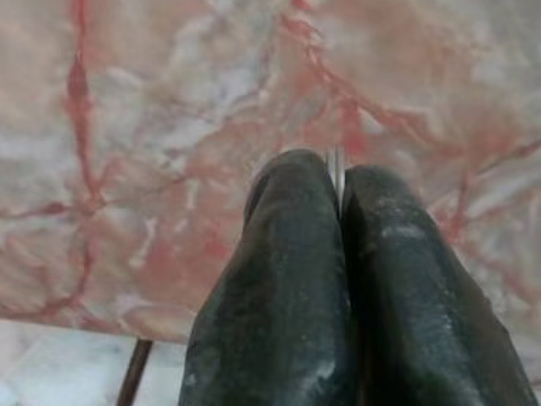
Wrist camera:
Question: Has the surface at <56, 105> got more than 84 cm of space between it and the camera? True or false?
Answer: false

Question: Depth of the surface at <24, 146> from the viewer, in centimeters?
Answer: 48.1 cm

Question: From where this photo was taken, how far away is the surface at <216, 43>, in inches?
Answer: 16.0 in

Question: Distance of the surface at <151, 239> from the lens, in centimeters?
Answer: 55.1 cm

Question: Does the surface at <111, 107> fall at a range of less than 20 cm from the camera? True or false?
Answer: false

